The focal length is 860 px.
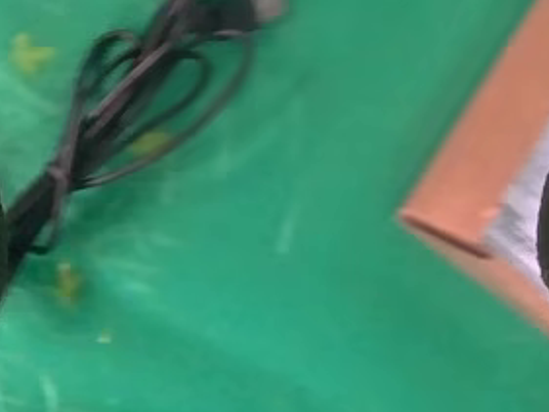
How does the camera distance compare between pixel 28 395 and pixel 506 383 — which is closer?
pixel 28 395

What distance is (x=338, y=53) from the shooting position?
0.345 metres

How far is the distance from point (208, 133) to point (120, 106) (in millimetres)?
41

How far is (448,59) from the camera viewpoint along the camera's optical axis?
0.371m

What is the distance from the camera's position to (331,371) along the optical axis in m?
0.390

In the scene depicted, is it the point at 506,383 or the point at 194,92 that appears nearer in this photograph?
the point at 194,92

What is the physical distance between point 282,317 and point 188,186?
7.6 cm

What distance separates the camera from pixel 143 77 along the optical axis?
0.981 ft

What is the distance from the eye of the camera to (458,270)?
408 mm

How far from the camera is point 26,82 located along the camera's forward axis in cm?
28.9

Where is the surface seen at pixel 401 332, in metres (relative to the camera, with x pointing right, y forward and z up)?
(0.058, 0.402, -0.058)

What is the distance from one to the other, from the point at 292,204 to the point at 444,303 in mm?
101

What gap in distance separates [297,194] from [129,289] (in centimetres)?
7.9

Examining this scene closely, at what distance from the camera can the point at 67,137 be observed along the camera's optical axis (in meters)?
0.295

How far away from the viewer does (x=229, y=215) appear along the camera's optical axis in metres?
0.343

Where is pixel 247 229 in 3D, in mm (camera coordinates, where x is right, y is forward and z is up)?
(-12, 348, -9)

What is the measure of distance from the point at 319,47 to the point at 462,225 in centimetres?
9.0

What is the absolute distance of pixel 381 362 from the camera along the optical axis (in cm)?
40.2

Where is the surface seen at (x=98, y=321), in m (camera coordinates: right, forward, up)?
(-0.068, 0.329, -0.044)
